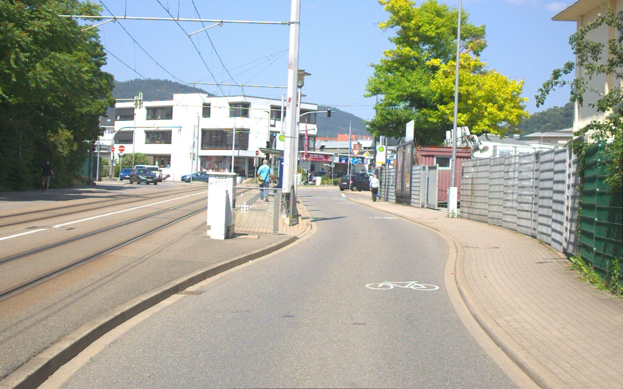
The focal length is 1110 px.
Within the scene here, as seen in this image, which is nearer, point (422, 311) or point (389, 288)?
point (422, 311)

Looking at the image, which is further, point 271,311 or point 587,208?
point 587,208

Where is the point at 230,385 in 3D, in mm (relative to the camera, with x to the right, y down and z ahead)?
(-558, 1373, 7865)

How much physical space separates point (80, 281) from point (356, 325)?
12.6 ft

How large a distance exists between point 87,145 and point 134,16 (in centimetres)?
3784

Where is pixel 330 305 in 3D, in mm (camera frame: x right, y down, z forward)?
(236, 1302, 12677)

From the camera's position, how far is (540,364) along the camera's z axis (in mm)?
8571

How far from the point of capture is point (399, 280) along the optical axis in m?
15.9

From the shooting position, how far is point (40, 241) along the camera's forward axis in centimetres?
1940

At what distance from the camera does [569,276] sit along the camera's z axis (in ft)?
52.0

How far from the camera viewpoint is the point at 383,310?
12.4m

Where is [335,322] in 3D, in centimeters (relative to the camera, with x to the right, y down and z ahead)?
(26, 132, 1125)

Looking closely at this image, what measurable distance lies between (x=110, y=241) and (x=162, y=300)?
823 centimetres

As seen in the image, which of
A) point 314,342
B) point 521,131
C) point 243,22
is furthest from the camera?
point 521,131

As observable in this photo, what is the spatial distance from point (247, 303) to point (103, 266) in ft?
10.5

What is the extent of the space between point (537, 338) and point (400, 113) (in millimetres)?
61481

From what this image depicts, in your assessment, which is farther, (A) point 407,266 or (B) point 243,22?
(B) point 243,22

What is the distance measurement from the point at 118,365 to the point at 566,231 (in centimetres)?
1554

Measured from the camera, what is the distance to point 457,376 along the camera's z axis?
828 cm

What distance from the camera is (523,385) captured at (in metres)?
8.04

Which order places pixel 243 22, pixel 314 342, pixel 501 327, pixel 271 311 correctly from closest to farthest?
pixel 314 342
pixel 501 327
pixel 271 311
pixel 243 22

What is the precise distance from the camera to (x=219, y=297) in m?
13.5

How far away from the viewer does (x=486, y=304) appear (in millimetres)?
12500
